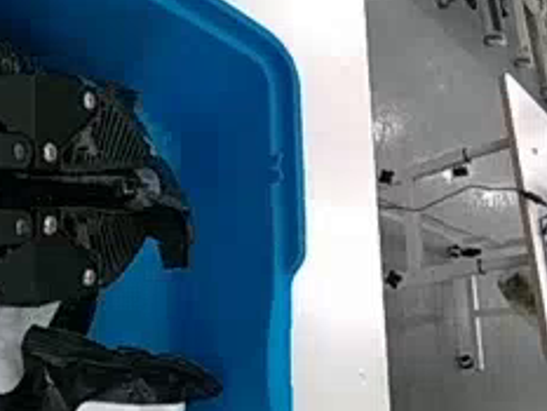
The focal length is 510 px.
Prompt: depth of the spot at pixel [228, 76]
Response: 26.9 centimetres.

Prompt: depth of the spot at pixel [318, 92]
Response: 41.7 centimetres.

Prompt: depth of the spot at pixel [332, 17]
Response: 45.8 centimetres.

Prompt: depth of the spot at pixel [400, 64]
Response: 223.5 centimetres.

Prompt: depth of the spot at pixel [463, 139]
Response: 258.7 centimetres.

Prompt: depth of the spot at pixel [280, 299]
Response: 23.8 centimetres.

